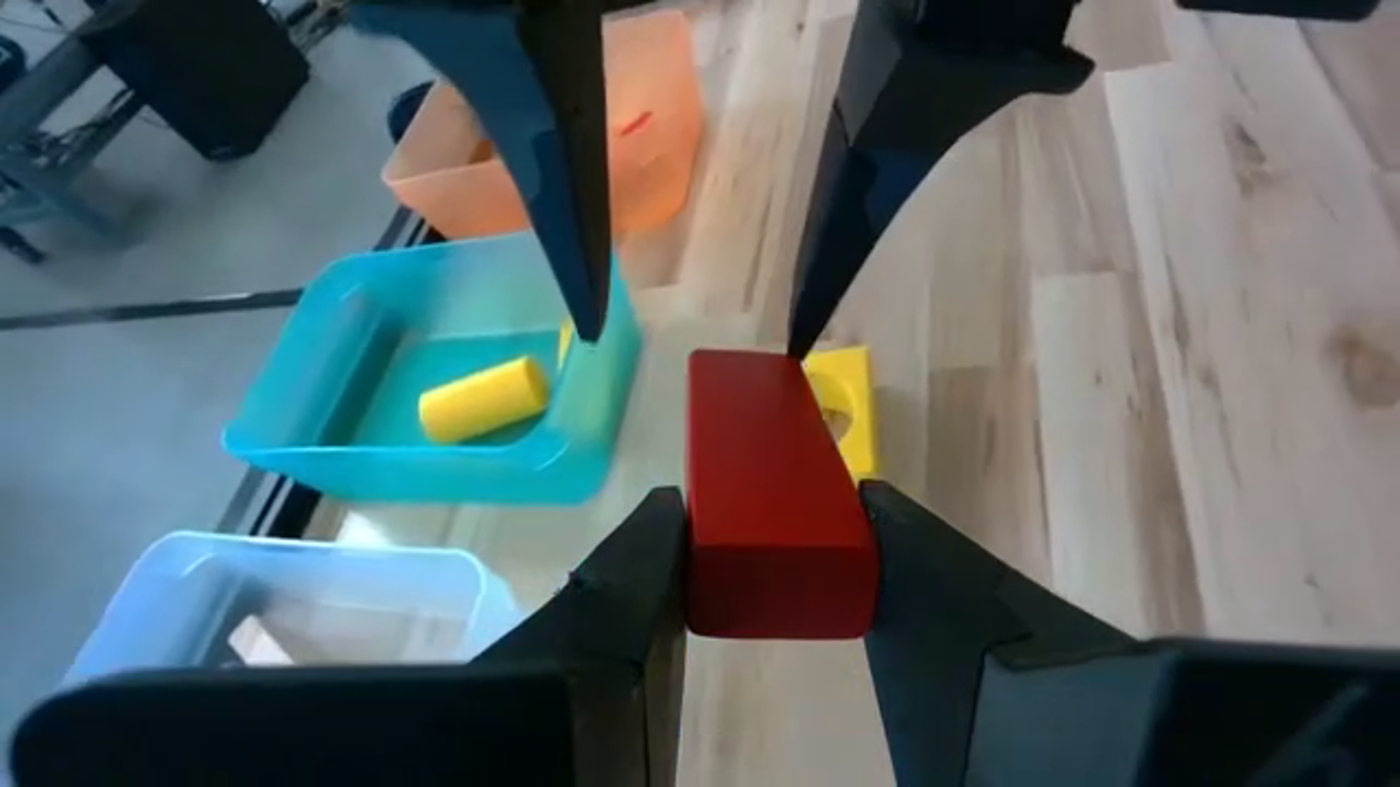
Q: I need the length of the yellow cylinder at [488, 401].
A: 6.5 cm
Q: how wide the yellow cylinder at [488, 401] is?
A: 3.0 cm
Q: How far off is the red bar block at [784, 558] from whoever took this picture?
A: 9.0 cm
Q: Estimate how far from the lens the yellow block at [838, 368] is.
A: 29.1 cm
